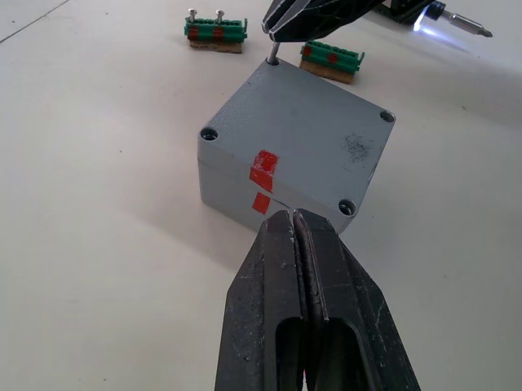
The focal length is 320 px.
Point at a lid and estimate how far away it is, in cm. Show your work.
Position in the image: (310, 134)
Opposite edges: (225, 104), (373, 170)
Size in the image = √((373 - 225)² + (170 - 104)²) = 162 px
True size ≈ 7.6 cm
Distance from the camera = focal length · true size / size in the image = 320 · 7.6 / 162 = 15.0 cm
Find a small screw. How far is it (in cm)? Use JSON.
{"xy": [275, 53], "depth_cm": 17.1}
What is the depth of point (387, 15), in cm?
31.6
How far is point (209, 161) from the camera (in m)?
0.149
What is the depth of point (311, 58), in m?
0.254
